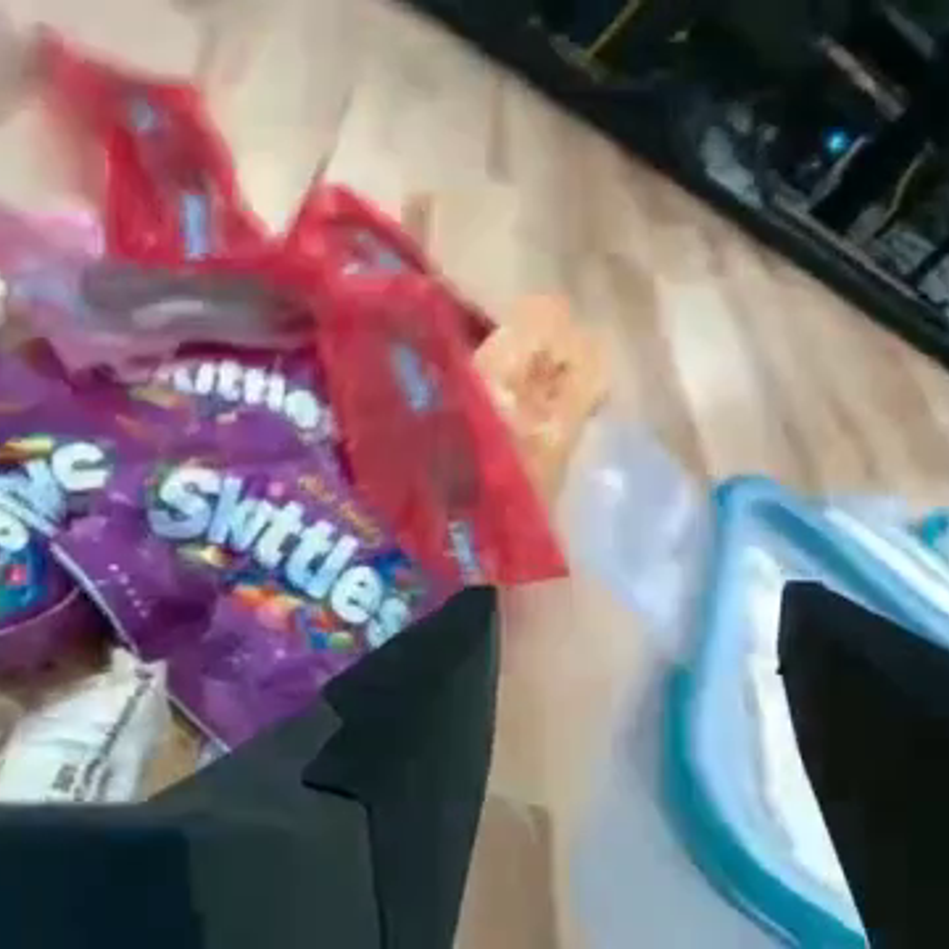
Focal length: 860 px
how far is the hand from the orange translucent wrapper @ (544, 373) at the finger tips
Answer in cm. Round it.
21
